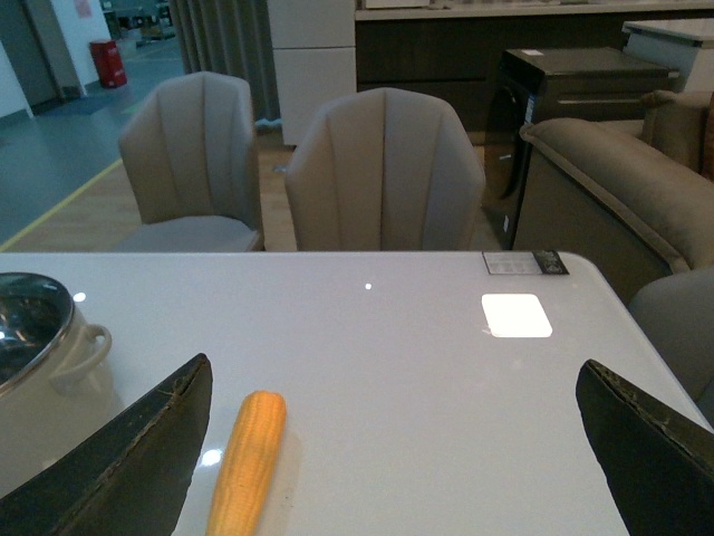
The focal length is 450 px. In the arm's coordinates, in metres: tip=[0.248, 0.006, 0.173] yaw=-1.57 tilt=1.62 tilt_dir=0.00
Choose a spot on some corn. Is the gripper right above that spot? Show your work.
Corn: at (248, 458)
Spot straight below the gripper: below the picture
Offset right in the picture ~ -0.117 m
Offset up in the picture ~ 0.207 m
Picture right, in the arm's axes = (cos(yaw), sin(yaw)) = (cos(-1.57), sin(-1.57)) = (0.001, -1.000)
Picture up, in the arm's axes = (-sin(yaw), cos(yaw)) = (1.000, 0.001)
Move = offset right * picture right + offset up * picture up = -0.117 * (0.001, -1.000) + 0.207 * (1.000, 0.001) = (0.207, 0.117) m
Target = tip + move = (0.248, 0.006) + (0.207, 0.117) = (0.455, 0.123) m
Distance to move = sqrt(0.207**2 + 0.117**2) = 0.238 m
Lined up (within 0.02 m)? 0.238 >= 0.02, so no
